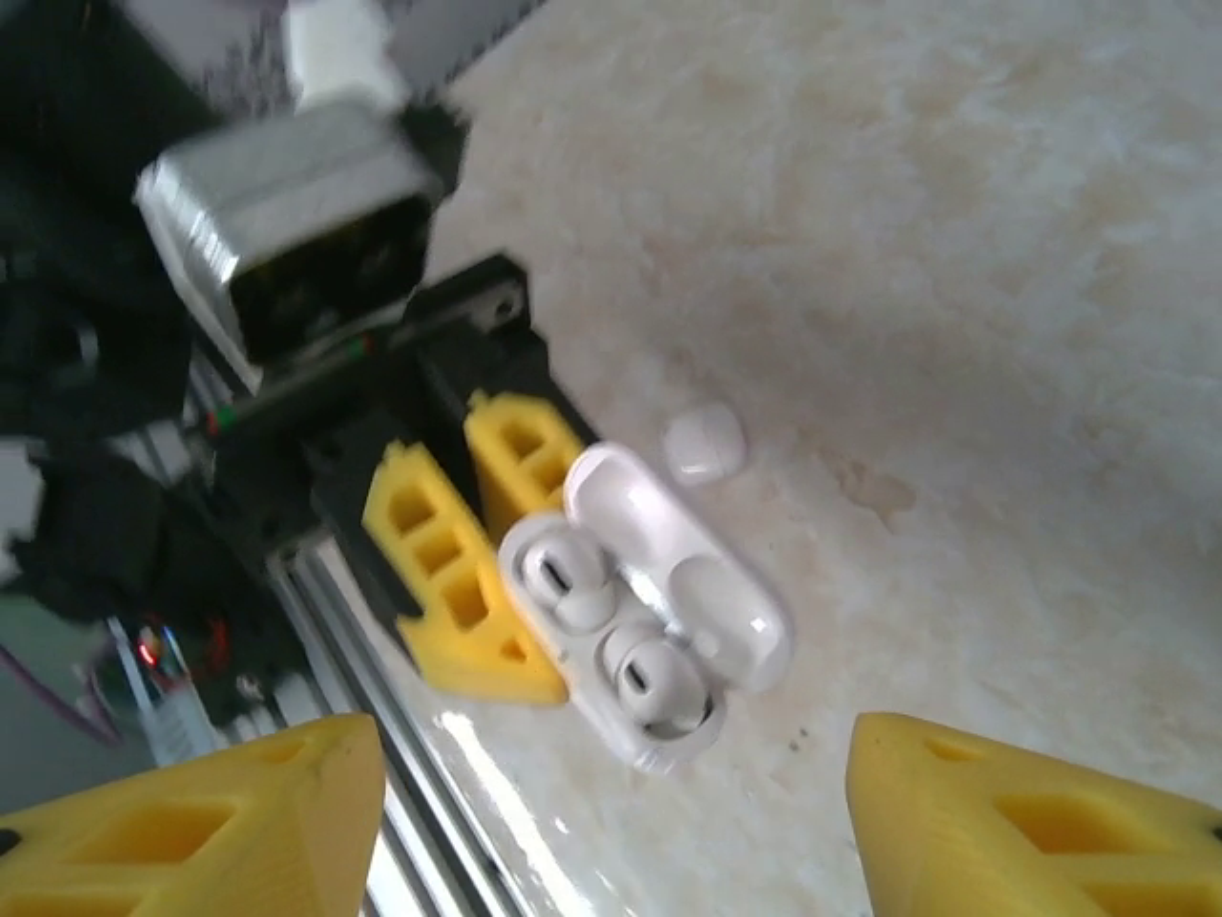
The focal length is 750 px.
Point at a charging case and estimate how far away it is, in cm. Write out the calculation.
Pixel: (680, 581)
Edges: (538, 514), (724, 701)
Size in the image = √((724 − 538)² + (701 − 514)²) = 264 px
True size ≈ 5.4 cm
Depth = focal length × true size / size in the image = 750 × 5.4 / 264 = 15.3 cm
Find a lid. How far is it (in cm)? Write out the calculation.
Pixel: (736, 625)
Edges: (580, 455), (782, 677)
Size in the image = √((782 − 580)² + (677 − 455)²) = 300 px
True size ≈ 6.0 cm
Depth = focal length × true size / size in the image = 750 × 6.0 / 300 = 15.0 cm
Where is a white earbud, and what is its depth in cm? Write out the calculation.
Pixel: (566, 574)
Edges: (535, 541), (609, 615)
Size in the image = √((609 − 535)² + (615 − 541)²) = 105 px
True size ≈ 2.1 cm
Depth = focal length × true size / size in the image = 750 × 2.1 / 105 = 15.0 cm
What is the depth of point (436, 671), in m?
0.17
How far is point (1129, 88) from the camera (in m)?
0.45
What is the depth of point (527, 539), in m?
0.16
